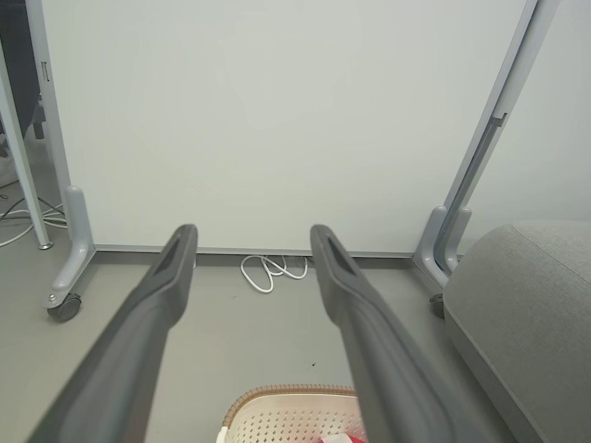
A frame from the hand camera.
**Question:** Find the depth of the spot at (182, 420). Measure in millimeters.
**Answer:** Somewhere near 497 millimeters.

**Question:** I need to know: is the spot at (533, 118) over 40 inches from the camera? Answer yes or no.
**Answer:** no

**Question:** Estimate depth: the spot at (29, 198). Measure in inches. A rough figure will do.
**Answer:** Roughly 28 inches.

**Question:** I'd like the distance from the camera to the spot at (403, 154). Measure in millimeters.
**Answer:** About 759 millimeters.

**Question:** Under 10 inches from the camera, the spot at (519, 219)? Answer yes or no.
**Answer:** no

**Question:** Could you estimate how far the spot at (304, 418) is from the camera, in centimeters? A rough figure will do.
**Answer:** Somewhere near 46 centimeters.

